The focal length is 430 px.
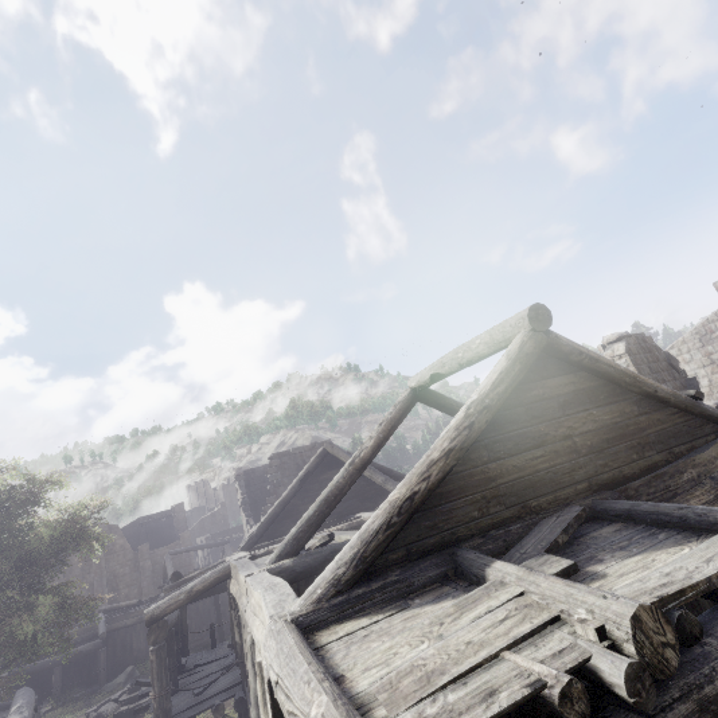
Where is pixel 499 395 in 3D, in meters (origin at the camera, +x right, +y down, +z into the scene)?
(1.94, 0.51, 6.04)

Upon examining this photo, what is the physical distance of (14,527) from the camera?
59.3ft

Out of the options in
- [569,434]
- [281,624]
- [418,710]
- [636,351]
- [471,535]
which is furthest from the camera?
[636,351]

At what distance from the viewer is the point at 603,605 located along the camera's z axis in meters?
3.45

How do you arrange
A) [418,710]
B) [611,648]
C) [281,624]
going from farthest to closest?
[281,624]
[611,648]
[418,710]

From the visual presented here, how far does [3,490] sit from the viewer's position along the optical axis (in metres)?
18.2

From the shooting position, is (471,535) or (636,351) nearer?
(471,535)

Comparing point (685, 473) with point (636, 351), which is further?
point (636, 351)

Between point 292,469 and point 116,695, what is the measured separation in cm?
1357

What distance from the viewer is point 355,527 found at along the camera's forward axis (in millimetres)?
14112

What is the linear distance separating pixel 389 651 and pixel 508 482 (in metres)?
2.88

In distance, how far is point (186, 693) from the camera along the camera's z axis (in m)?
13.0

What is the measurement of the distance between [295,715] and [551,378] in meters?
5.33

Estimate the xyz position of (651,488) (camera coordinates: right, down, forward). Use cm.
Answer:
(432, 191, 656)

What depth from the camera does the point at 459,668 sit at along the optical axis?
333 cm

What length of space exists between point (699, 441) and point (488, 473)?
4.18m

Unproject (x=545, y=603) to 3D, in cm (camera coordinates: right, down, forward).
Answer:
(161, 211, 389)

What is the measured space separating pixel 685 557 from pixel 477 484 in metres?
2.17

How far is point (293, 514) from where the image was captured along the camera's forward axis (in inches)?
714

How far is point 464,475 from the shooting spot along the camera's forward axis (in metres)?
5.73

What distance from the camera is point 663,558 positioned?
14.3 ft

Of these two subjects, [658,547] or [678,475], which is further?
[678,475]

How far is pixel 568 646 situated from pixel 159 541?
73.5 m
